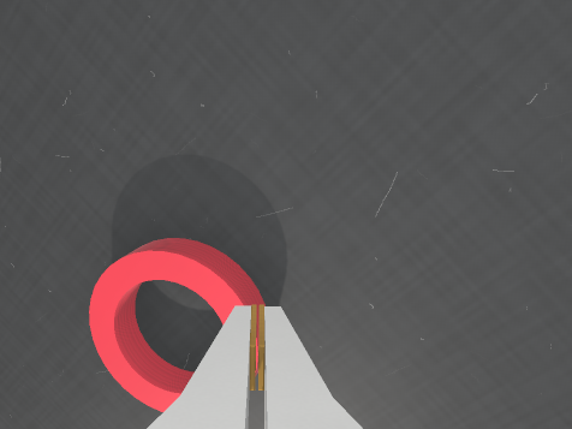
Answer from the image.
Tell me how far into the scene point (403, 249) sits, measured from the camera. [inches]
approximately 10.1in

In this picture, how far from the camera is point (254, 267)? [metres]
approximately 0.283m

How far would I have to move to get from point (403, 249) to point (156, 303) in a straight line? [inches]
approximately 6.2in

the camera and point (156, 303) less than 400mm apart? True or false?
true

